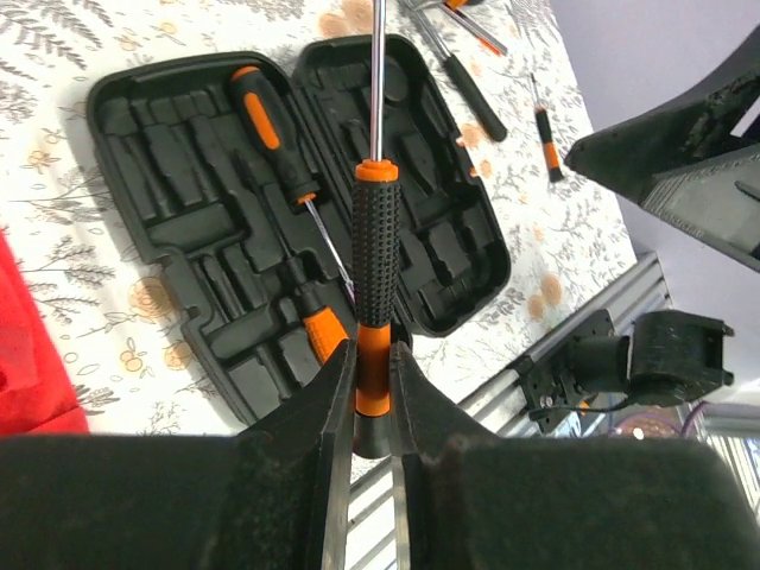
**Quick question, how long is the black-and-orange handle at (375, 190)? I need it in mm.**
Maybe 74 millimetres.

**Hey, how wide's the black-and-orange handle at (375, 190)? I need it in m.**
0.011 metres, roughly.

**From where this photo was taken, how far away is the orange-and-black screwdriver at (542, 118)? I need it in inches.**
22.8 inches, roughly.

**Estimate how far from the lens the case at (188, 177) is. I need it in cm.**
28.2 centimetres or so.

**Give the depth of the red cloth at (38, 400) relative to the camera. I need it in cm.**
Roughly 22.6 centimetres.

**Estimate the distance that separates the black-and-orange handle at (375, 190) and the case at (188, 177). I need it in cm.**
It's about 20.8 centimetres.

